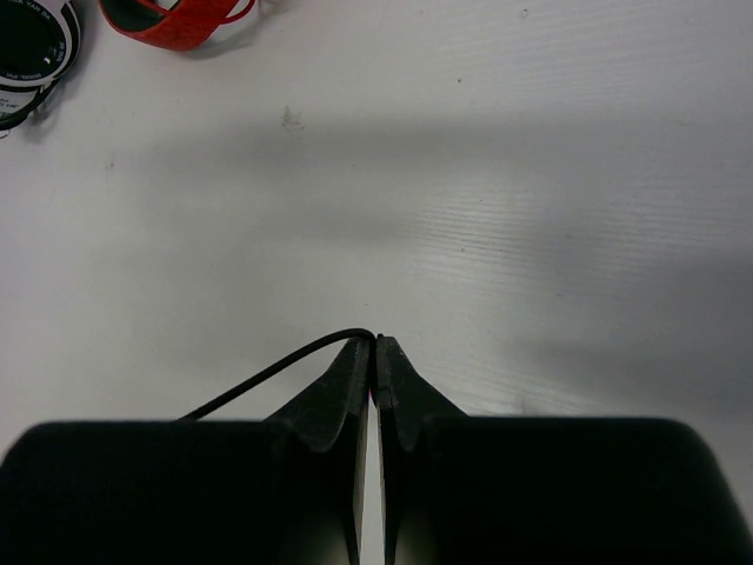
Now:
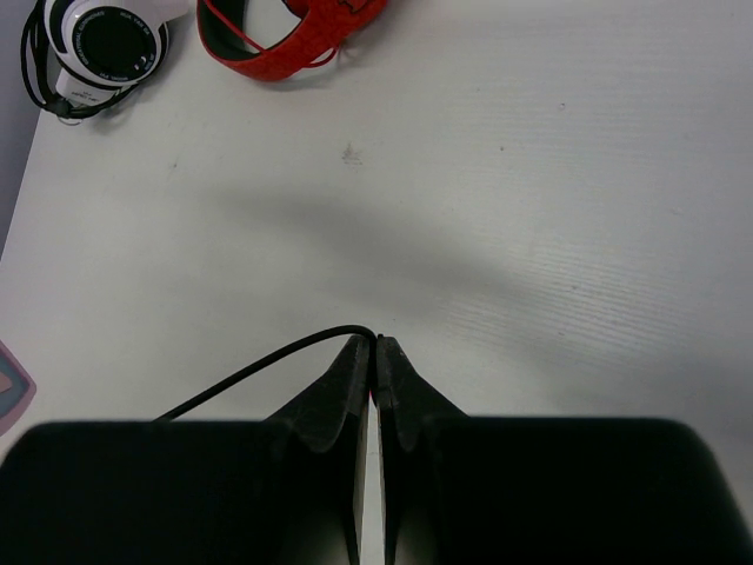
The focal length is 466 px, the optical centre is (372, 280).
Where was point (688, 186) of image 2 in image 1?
[697, 86]
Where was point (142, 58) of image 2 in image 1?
[51, 48]
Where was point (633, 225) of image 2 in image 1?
[631, 148]
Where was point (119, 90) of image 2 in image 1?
[38, 90]
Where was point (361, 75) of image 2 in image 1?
[288, 22]
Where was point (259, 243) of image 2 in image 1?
[211, 237]
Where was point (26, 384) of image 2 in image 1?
out of view
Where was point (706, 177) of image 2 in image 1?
[719, 69]
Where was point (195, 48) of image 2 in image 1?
[106, 27]
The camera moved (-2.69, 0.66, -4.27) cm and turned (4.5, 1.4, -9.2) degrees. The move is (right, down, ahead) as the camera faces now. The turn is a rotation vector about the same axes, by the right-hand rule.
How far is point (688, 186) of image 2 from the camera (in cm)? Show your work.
In image 1: (697, 86)
Lens distortion: small
Without the rotation = (697, 86) rotated by (-4.5, -1.4, 9.2) degrees = (696, 181)
Disparity in x = 696 − 688 = 8 px, too small to triangulate
Estimated depth ≈ 22.7 cm
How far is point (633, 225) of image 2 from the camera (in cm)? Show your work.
In image 1: (631, 148)
Lens distortion: small
Without the rotation = (631, 148) rotated by (-4.5, -1.4, 9.2) degrees = (627, 229)
Disparity in x = 627 − 633 = -6 px, too small to triangulate
Estimated depth ≈ 23.6 cm
